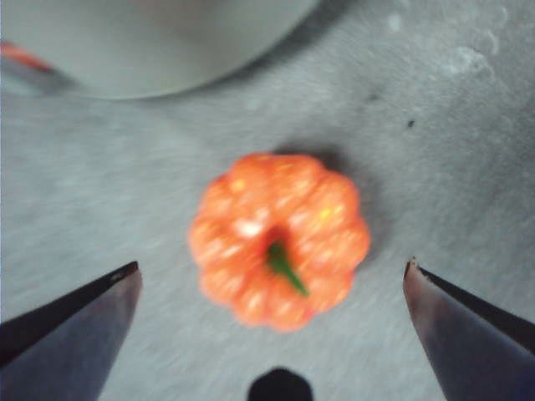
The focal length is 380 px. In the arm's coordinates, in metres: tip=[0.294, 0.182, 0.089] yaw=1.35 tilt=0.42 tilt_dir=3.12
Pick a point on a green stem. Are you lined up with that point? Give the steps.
Green stem: pixel (277, 259)
Spot straight below the gripper: (279, 261)
Error right in the image ≈ 0.000 m
Error up in the image ≈ 0.001 m
Image right, in the arm's axes = (cos(yaw), sin(yaw)) = (cos(1.35), sin(1.35)) = (0.219, 0.976)
Image up, in the arm's axes = (-sin(yaw), cos(yaw)) = (-0.976, 0.219)
Move = error right * image right + error up * image up = 0.000 * (0.219, 0.976) + 0.001 * (-0.976, 0.219) = (-0.001, 0.000) m
New position = tip + move = (0.294, 0.182) + (-0.001, 0.000) = (0.293, 0.182) m
Distance to move = sqrt((-0.001)^2 + 0.000^2) = 0.001 m
Lined up (within 0.02 m)? 0.001 < 0.02, so yes
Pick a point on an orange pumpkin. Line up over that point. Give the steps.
Orange pumpkin: pixel (279, 236)
Spot straight below the gripper: (279, 261)
Error right in the image ≈ 0.001 m
Error up in the image ≈ 0.011 m
Image right, in the arm's axes = (cos(yaw), sin(yaw)) = (cos(1.35), sin(1.35)) = (0.219, 0.976)
Image up, in the arm's axes = (-sin(yaw), cos(yaw)) = (-0.976, 0.219)
Move = error right * image right + error up * image up = 0.001 * (0.219, 0.976) + 0.011 * (-0.976, 0.219) = (-0.011, 0.003) m
New position = tip + move = (0.294, 0.182) + (-0.011, 0.003) = (0.283, 0.185) m
Distance to move = sqrt((-0.011)^2 + 0.003^2) = 0.011 m
Already lined up (within 0.02 m)? 0.011 < 0.02, so yes
